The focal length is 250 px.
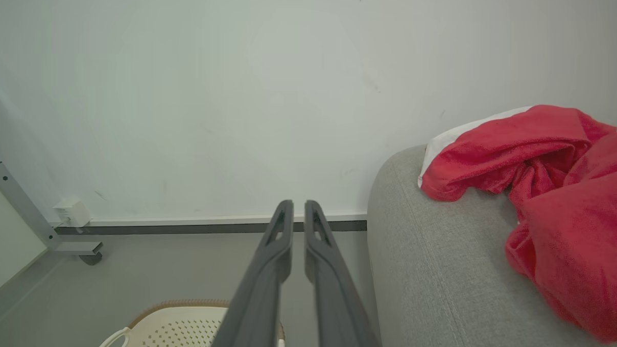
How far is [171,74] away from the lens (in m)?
0.596

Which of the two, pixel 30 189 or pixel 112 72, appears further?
pixel 30 189

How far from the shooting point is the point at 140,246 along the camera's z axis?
0.719m

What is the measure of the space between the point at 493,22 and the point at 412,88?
18.5 centimetres

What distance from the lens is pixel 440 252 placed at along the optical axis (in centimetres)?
26.7

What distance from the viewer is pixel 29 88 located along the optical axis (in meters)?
0.626

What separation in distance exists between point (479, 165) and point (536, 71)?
0.423m

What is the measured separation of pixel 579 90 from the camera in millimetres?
532

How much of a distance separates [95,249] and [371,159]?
0.805 m

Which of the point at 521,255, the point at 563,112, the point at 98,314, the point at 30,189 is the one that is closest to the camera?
the point at 521,255

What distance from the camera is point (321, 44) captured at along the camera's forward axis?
55.0 centimetres

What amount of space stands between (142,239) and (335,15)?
0.814 metres

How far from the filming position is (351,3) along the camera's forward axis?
513 mm

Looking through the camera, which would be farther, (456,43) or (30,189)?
(30,189)

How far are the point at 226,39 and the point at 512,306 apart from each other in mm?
639

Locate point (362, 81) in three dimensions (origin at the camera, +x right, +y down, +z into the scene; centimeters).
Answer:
(12.0, -20.5, 57.8)

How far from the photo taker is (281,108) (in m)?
0.618

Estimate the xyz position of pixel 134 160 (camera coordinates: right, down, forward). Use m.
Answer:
(-0.508, -0.037, 0.713)

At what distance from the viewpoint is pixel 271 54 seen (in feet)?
1.855

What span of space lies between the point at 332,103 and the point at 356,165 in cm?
17.3

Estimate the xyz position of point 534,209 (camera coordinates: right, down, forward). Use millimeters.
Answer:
(178, 29, 195)

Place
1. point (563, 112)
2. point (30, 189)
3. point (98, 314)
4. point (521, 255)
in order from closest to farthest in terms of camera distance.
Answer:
point (521, 255) < point (563, 112) < point (98, 314) < point (30, 189)
